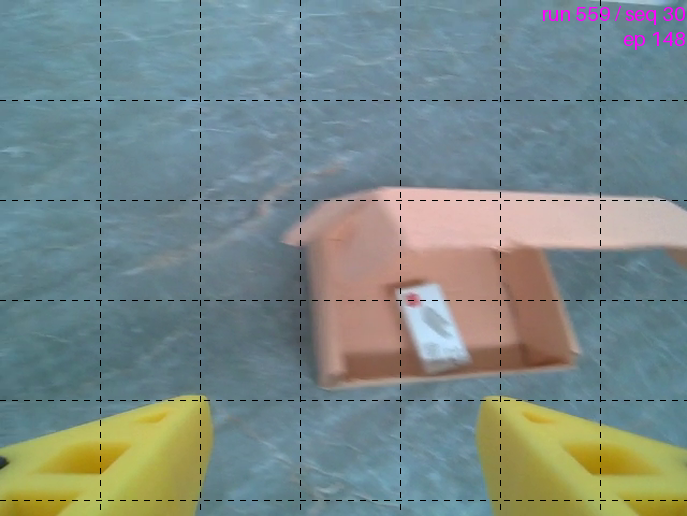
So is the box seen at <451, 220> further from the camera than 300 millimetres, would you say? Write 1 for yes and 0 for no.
0
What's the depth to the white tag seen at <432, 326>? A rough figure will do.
264 millimetres.
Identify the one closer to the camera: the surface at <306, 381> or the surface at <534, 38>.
The surface at <306, 381>.
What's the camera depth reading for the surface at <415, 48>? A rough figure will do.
422 millimetres.
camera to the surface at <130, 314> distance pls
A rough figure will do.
243 millimetres.
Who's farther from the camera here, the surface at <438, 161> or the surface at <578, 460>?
The surface at <438, 161>.
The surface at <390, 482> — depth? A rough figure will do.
233 millimetres.
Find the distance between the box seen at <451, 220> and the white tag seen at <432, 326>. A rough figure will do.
135 millimetres.
